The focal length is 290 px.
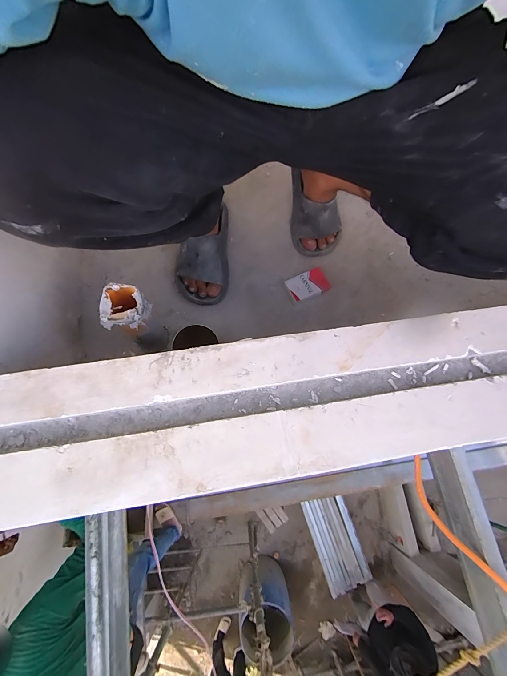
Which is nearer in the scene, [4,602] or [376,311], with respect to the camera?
[376,311]

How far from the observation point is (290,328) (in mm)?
614

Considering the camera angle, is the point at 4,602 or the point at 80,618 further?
the point at 4,602

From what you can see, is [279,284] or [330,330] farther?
[279,284]

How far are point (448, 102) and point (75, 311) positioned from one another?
0.656m

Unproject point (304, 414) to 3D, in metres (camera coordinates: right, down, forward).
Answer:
(0.056, 0.084, 0.315)

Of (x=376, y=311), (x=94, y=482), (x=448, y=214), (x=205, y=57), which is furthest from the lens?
(x=376, y=311)

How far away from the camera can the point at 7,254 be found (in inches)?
16.03

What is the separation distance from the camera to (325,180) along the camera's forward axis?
55.6 cm

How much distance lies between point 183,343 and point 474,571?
130.5 centimetres

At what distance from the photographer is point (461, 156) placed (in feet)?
1.038

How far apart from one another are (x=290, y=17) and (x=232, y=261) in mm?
488

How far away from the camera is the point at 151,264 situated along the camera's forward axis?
0.637 m

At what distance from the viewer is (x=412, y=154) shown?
333 mm

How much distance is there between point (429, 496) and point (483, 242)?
1.221 metres

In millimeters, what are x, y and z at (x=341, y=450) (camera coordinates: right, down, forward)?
(93, 119, 303)

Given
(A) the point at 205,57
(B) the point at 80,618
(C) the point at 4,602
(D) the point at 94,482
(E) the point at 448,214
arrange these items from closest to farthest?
(A) the point at 205,57 < (D) the point at 94,482 < (E) the point at 448,214 < (B) the point at 80,618 < (C) the point at 4,602

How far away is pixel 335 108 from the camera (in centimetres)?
30.4

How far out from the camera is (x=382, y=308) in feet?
2.066

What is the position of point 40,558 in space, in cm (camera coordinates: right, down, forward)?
(-141.6, 146.3, 190.0)

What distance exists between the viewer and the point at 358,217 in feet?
2.387

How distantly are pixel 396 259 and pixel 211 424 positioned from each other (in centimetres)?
60.3
